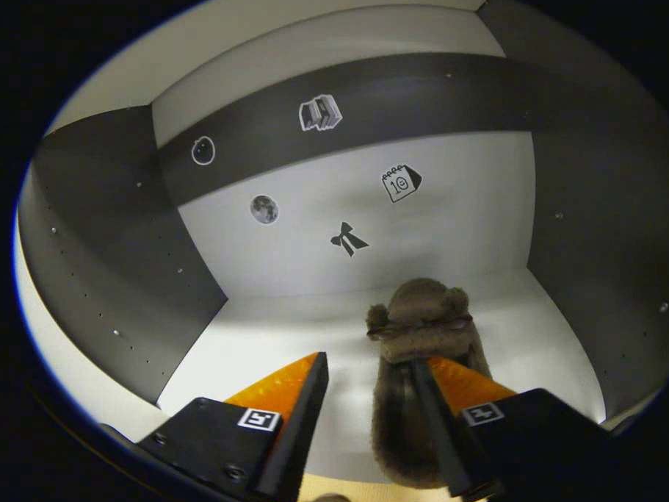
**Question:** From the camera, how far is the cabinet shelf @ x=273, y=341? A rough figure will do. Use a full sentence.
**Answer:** Looking through the camera, the cabinet shelf @ x=273, y=341 is about 28 cm away.

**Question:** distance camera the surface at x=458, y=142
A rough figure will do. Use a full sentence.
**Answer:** In this image, the depth of the surface at x=458, y=142 is roughly 20 cm.

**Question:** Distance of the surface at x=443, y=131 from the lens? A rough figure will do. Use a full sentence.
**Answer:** The distance from the camera to the surface at x=443, y=131 is 20 cm.

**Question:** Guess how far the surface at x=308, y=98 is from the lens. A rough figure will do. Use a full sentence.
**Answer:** From the viewpoint of this photo, the surface at x=308, y=98 is 21 cm away.

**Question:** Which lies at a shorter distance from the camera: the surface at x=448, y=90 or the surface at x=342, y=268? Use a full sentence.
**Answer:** Comparing the surface at x=448, y=90 and the surface at x=342, y=268, the smaller distance from the camera belongs to the surface at x=448, y=90.

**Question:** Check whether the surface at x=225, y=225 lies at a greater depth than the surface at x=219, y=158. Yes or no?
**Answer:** Yes.

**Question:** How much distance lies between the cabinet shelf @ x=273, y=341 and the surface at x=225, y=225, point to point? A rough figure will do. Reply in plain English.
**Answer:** Straight-line distance, the cabinet shelf @ x=273, y=341 to the surface at x=225, y=225: 20 cm.

